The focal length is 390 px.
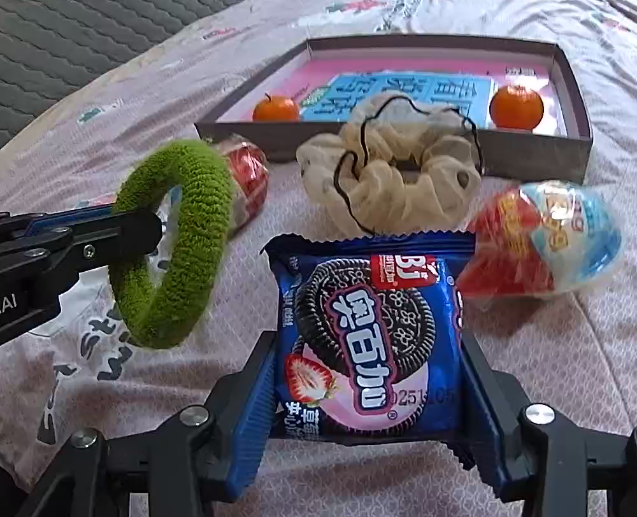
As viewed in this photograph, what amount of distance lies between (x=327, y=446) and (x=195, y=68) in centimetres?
55.4

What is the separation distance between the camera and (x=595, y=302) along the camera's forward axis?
0.146 m

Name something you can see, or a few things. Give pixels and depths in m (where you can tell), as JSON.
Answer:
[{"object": "cream scrunchie", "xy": [391, 169]}, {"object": "blue cookie packet", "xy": [372, 334], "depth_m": 0.105}, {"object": "wrapped red-and-blue ball", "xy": [544, 239], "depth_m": 0.128}]

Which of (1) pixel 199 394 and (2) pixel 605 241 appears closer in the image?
(2) pixel 605 241

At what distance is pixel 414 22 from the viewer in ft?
1.600

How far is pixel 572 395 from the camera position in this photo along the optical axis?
0.124 m

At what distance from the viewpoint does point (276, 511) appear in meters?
0.122

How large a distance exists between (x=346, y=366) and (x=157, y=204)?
0.335ft

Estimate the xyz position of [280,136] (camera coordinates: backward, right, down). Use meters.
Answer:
(-0.274, -0.029, -0.088)

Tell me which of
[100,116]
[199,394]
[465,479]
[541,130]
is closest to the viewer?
[465,479]

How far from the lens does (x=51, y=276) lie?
0.301 feet

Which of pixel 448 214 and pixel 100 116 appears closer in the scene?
pixel 448 214

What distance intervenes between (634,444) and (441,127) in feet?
0.604

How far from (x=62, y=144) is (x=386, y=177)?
476mm

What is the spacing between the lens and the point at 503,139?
0.206m

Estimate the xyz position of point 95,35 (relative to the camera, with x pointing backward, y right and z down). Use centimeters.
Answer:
(-67.3, -52.5, -48.4)

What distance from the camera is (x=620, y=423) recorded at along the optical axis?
0.357ft

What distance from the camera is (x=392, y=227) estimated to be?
0.577 feet
